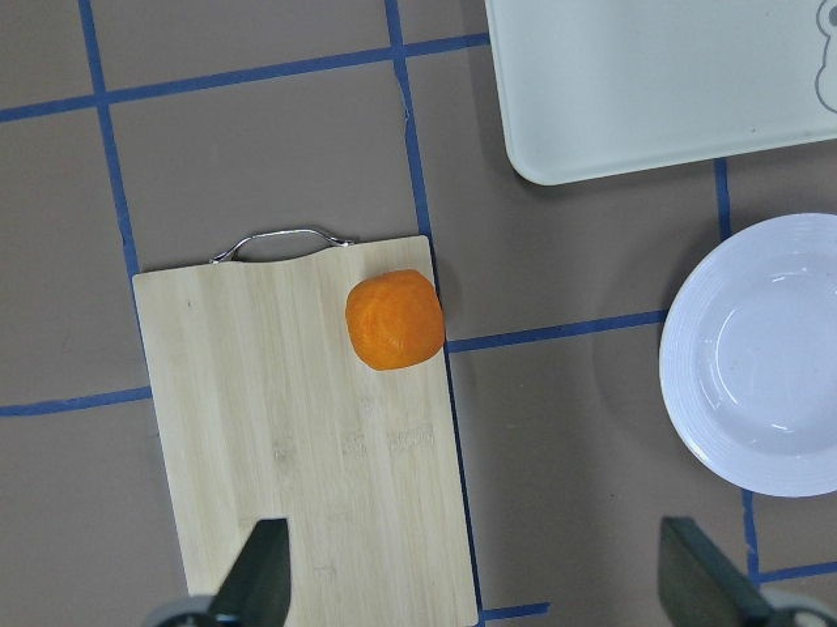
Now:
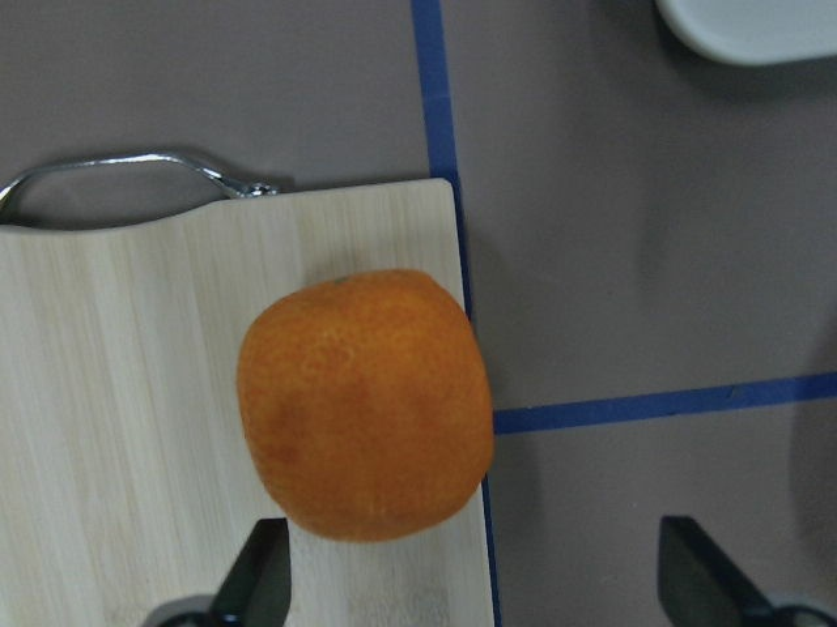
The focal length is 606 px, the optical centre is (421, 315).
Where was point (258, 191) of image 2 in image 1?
[346, 243]
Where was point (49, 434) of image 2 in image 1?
[251, 353]
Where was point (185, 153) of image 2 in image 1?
[313, 228]
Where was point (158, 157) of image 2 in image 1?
[302, 230]
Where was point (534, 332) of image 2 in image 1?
[468, 302]
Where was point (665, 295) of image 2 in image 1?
[526, 284]
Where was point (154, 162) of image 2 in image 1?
[300, 232]
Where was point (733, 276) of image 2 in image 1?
[555, 274]
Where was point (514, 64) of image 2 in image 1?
[453, 187]
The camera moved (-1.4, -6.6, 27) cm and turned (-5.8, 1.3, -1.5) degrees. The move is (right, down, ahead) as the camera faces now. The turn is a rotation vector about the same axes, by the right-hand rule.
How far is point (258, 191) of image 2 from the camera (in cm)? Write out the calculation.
Match in image 1: (346, 243)
Lens distortion: small
Without the rotation = (346, 243) rotated by (5.8, -1.3, 1.5) degrees = (333, 177)
Shift in x = 333 - 258 = 75 px
Pixels from centre = 333 - 421 = -88 px
Depth = (focal length * move right - pixels from centre * move ahead) / shift = (606 * (-1.4) - (-88) * 27) / 75 = (-848.4 - (-2376)) / 75 = 1527.6 / 75 = 20.4 cm
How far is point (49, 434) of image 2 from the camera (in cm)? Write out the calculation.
Match in image 1: (251, 353)
Lens distortion: small
Without the rotation = (251, 353) rotated by (5.8, -1.3, 1.5) degrees = (236, 287)
Shift in x = 236 - 49 = 187 px
Pixels from centre = 236 - 421 = -185 px
Depth = (focal length * move right - pixels from centre * move ahead) / shift = (606 * (-1.4) - (-185) * 27) / 187 = (-848.4 - (-4995)) / 187 = 4146.6 / 187 = 22.2 cm
